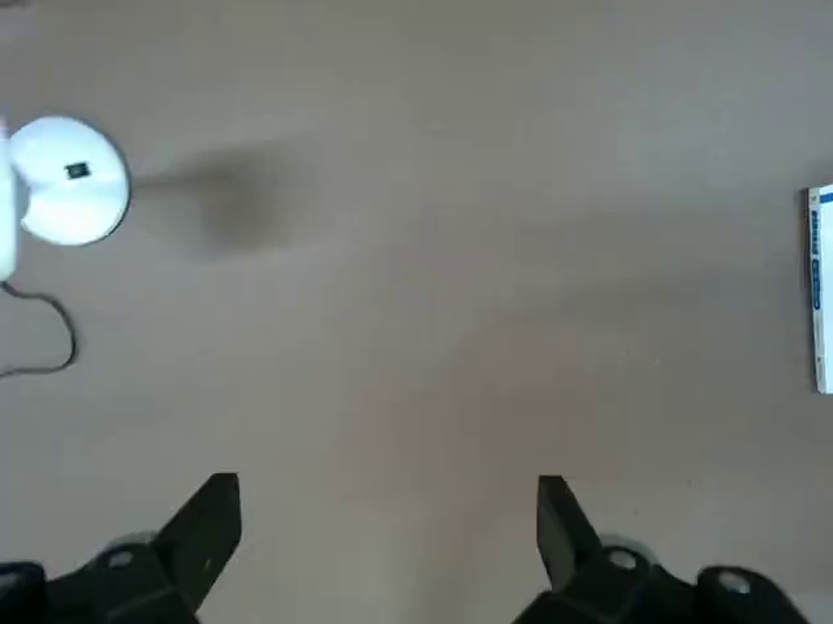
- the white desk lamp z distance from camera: 53.8 centimetres
